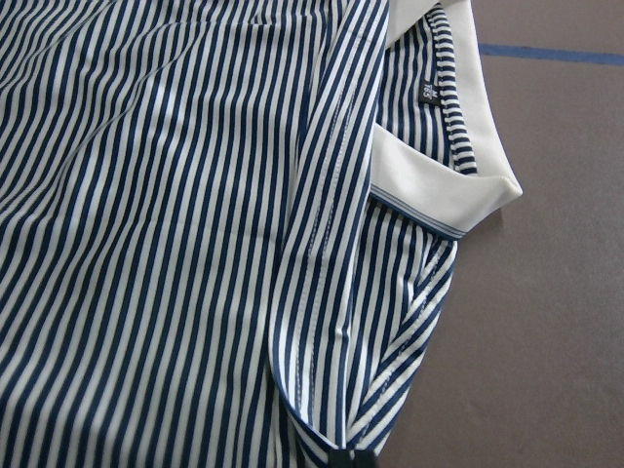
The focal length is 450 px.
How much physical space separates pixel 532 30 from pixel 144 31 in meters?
0.254

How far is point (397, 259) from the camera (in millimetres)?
211

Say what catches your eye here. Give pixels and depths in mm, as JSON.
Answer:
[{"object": "small dark label", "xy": [431, 95], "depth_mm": 259}]

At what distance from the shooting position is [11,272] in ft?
0.649

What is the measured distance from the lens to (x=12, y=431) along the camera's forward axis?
169 mm

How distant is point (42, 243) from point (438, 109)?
0.706 feet

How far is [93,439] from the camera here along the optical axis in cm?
17.2

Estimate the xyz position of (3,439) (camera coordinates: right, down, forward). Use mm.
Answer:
(-117, 78, 168)

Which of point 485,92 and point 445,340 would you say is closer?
point 445,340

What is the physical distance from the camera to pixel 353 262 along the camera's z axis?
20.1 centimetres

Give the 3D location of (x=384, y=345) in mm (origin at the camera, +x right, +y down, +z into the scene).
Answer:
(31, 49, 196)

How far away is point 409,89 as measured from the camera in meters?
0.263

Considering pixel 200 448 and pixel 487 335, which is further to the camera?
pixel 487 335

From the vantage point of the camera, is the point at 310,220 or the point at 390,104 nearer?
the point at 310,220

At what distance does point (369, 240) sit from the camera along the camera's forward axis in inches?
8.57

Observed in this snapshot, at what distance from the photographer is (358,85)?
0.242 metres

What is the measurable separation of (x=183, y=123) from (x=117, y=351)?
0.119 metres

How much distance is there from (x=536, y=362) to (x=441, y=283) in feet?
0.179
